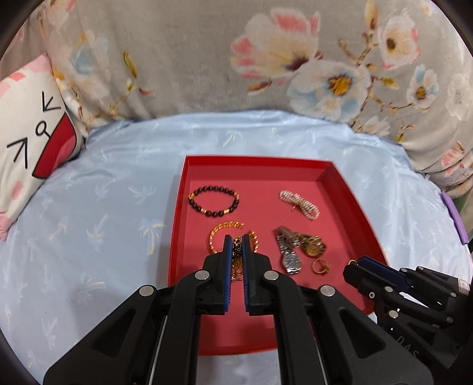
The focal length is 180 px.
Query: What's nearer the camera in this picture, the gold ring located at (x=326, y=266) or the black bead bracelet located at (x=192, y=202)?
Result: The gold ring.
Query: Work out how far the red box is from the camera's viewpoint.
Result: 9.2 inches.
